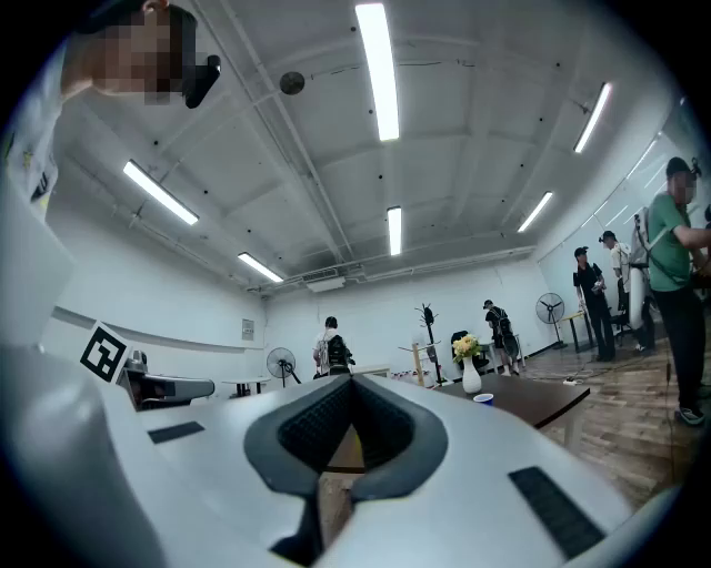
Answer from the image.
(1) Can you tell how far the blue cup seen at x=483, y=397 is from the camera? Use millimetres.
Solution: Roughly 462 millimetres from the viewpoint.
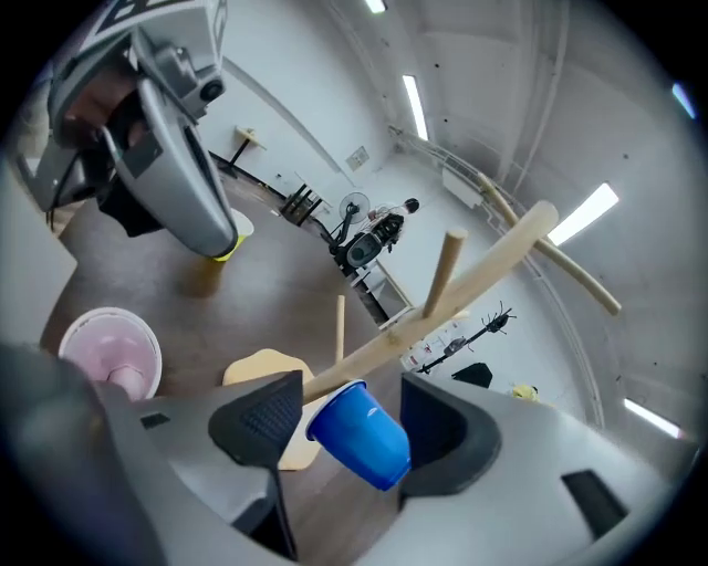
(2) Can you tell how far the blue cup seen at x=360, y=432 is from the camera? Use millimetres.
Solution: Roughly 97 millimetres from the viewpoint.
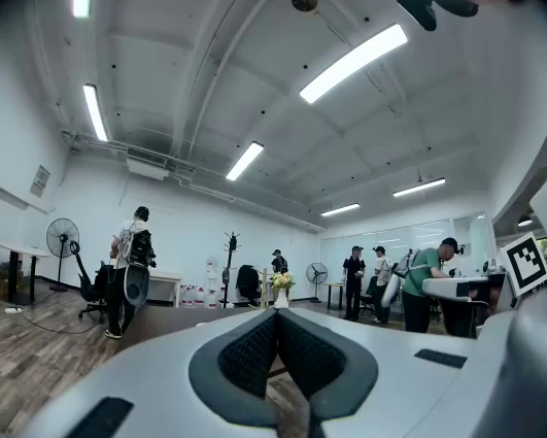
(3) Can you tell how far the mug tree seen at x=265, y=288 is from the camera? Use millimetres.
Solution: Roughly 716 millimetres from the viewpoint.
